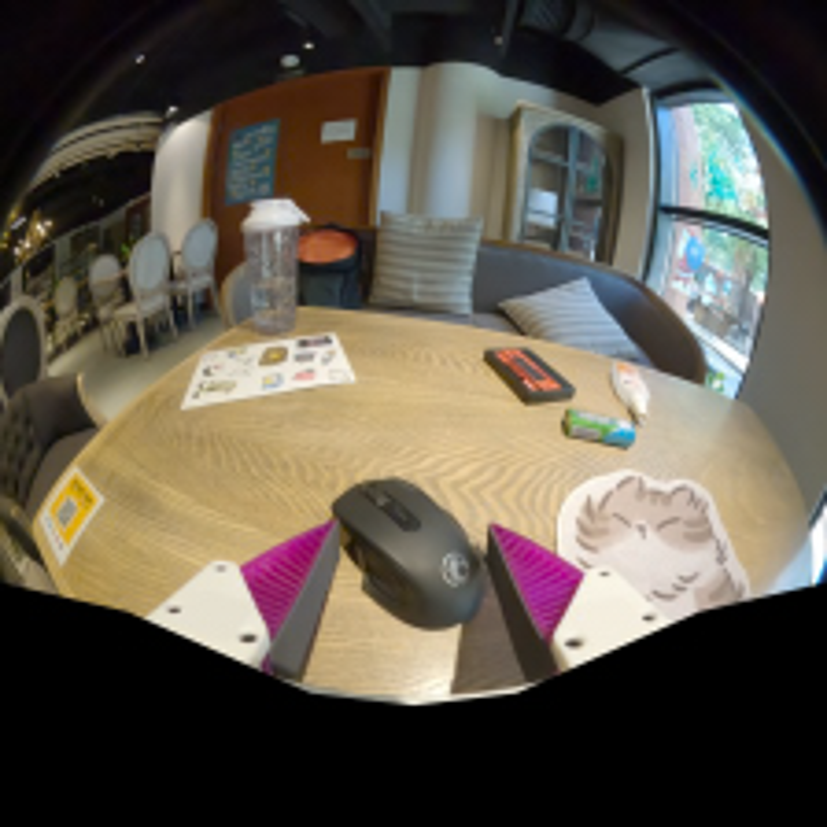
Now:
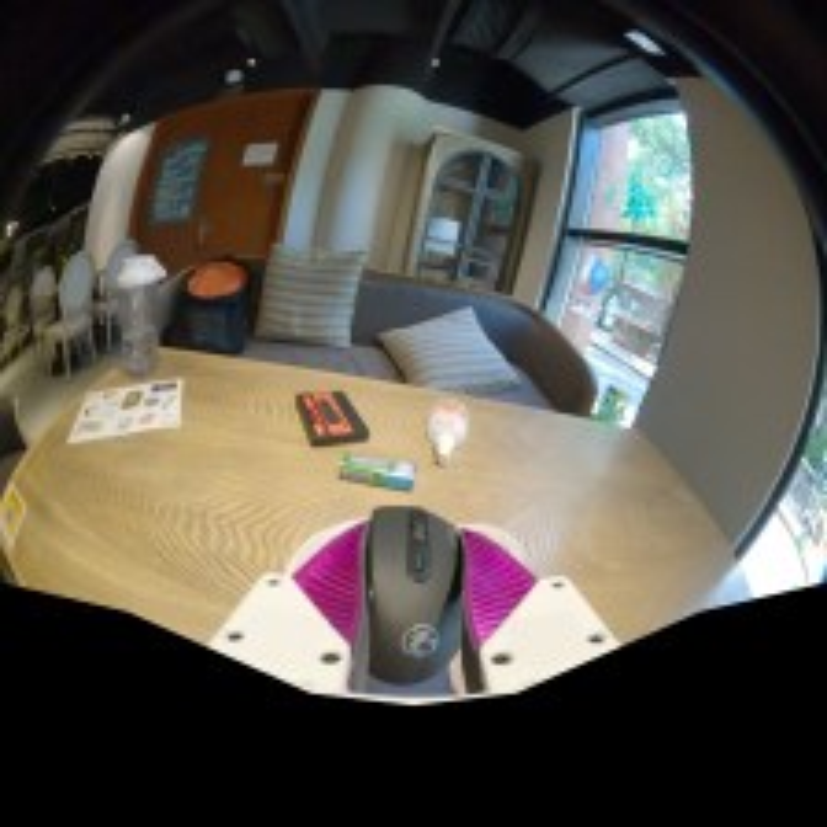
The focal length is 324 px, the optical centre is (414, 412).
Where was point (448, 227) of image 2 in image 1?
[545, 198]
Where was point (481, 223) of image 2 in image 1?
[575, 196]
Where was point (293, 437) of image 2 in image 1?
[499, 393]
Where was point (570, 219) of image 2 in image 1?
[661, 195]
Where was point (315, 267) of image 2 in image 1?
[431, 234]
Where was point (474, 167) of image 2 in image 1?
[563, 141]
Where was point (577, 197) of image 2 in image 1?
[664, 173]
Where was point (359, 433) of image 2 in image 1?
[566, 390]
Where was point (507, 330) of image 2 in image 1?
[621, 302]
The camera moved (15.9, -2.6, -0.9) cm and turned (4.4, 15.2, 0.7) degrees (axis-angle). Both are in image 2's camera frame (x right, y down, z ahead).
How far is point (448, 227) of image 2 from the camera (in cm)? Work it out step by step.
Same point in image 1: (545, 198)
Lens distortion: too large to triangulate
Depth by eye ≈ 202.8 cm
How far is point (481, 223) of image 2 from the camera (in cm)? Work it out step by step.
Same point in image 1: (575, 196)
Lens distortion: too large to triangulate
Depth by eye ≈ 205.7 cm
